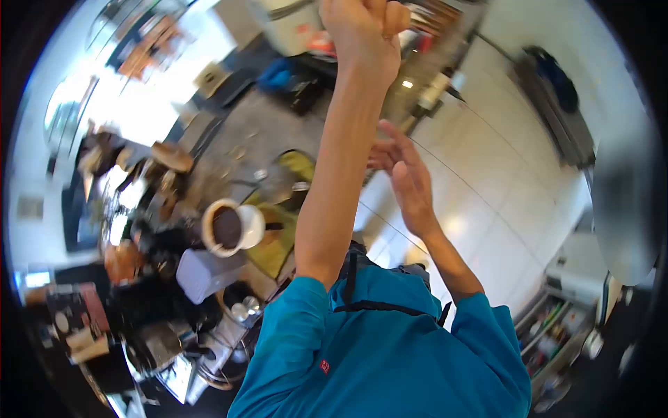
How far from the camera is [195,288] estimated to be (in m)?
0.394

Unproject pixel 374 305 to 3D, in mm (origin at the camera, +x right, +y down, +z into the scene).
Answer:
(89, 216, 455)

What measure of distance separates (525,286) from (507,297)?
25.2 cm

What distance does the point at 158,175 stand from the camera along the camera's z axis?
1.762 ft

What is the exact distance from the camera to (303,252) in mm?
254

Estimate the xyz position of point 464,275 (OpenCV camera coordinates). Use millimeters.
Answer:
(221, 109, 308)

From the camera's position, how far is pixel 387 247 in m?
1.465

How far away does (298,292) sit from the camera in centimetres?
24.6

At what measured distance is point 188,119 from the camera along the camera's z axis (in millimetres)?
655

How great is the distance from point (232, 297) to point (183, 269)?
0.223 m

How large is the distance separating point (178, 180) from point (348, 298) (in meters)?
0.730

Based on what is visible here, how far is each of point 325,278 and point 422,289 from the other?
0.381m

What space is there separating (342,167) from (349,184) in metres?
0.022

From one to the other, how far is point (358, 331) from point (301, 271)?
0.151 m

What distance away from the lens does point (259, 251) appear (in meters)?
0.581

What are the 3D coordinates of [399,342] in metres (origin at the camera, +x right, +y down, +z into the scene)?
(0.094, 0.190, 0.261)

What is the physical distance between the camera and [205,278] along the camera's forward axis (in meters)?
0.397

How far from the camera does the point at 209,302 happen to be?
549 millimetres
